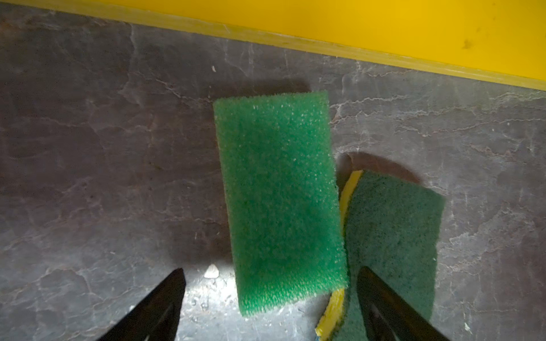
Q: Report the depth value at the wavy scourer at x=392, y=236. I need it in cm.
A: 12.0 cm
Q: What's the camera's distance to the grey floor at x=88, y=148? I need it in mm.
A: 110 mm
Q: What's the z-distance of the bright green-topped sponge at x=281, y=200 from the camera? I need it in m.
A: 0.110 m
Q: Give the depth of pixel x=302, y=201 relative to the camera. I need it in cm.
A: 11.2 cm
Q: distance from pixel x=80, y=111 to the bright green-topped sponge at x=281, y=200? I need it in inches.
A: 4.9 in
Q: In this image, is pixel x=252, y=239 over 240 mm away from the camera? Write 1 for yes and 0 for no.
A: 0
